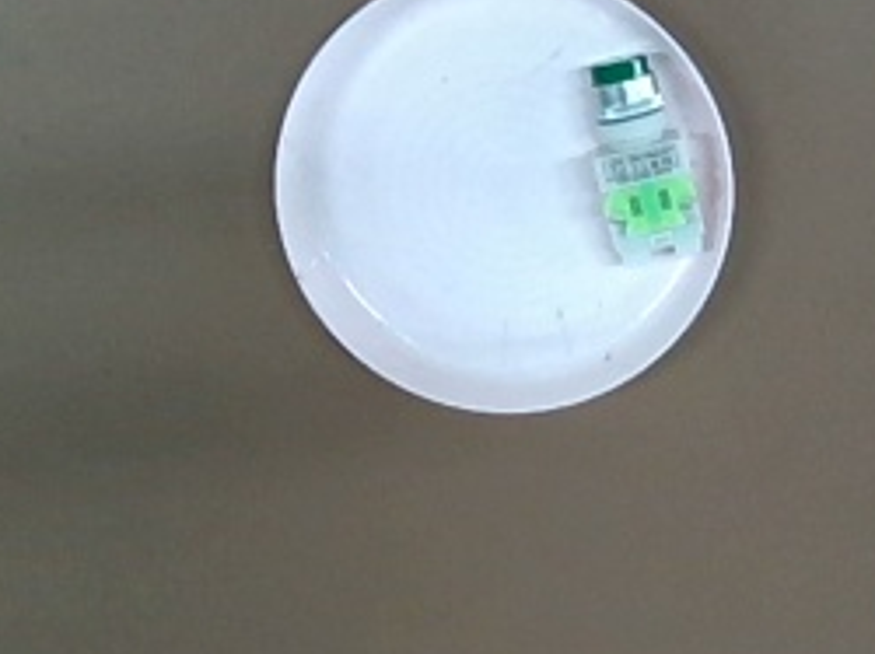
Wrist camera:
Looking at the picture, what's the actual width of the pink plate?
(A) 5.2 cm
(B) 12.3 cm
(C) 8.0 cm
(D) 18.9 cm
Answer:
(D) 18.9 cm
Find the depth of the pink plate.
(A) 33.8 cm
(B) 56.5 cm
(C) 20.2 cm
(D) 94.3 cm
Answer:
(B) 56.5 cm
